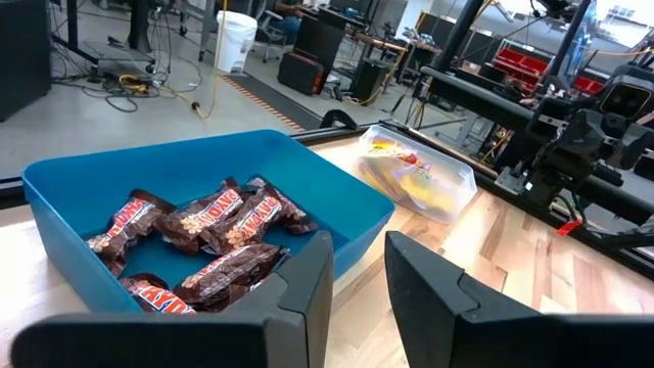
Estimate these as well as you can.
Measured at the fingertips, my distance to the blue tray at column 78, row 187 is 24.6 cm.
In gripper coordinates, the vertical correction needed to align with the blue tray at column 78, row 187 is 3.0 cm down.
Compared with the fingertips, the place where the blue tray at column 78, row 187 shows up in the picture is higher.
